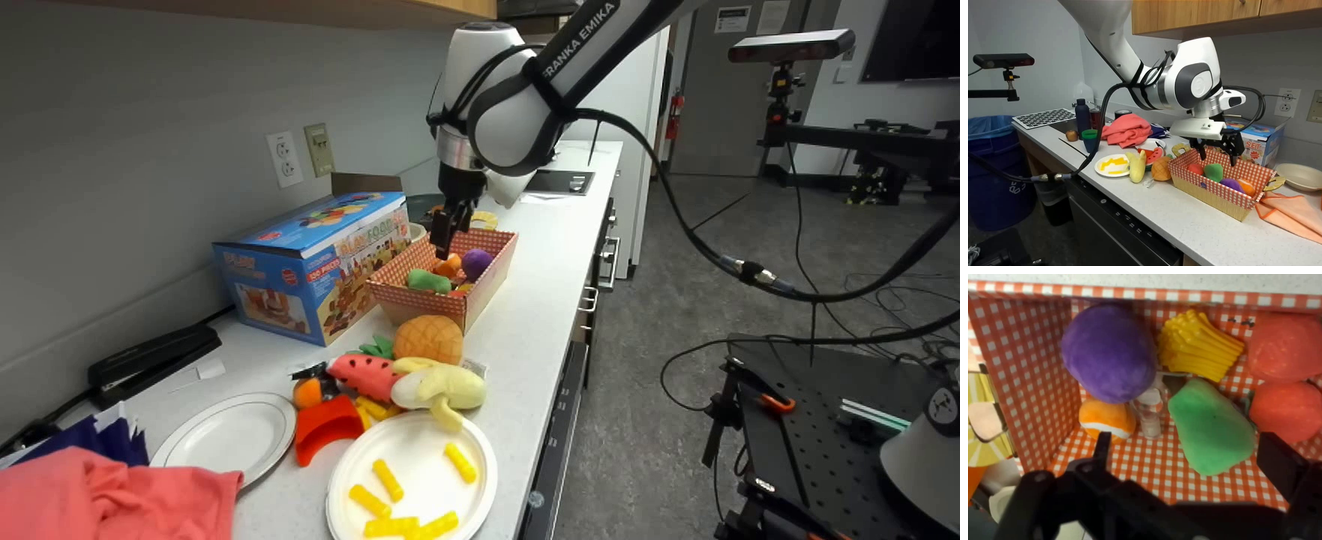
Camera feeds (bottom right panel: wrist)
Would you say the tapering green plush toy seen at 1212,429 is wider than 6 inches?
no
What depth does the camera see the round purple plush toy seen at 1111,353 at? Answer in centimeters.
I'd say 17.3 centimeters.
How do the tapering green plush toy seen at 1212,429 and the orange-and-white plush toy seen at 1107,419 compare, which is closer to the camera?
The tapering green plush toy, by the look of it.
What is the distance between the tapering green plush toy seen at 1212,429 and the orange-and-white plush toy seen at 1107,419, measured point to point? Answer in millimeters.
About 94 millimeters apart.
